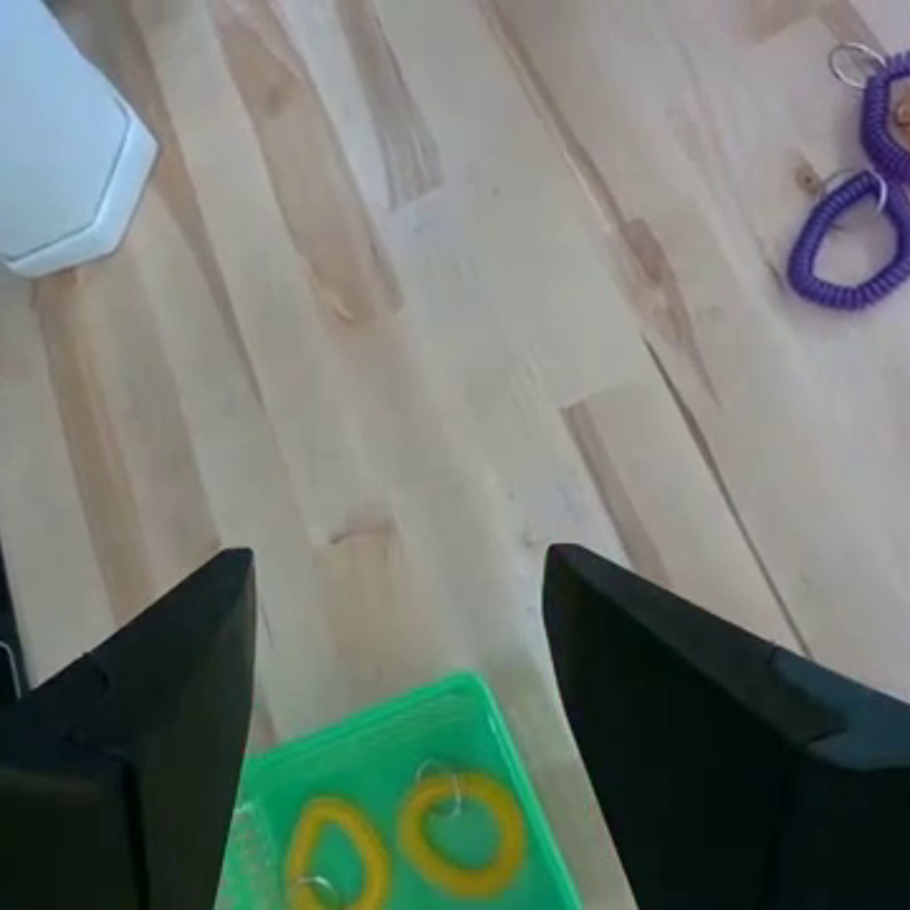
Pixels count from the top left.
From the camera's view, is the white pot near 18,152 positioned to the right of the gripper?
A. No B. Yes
A.
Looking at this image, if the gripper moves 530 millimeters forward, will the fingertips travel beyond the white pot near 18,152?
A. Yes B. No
A.
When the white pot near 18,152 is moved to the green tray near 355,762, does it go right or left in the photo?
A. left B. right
B.
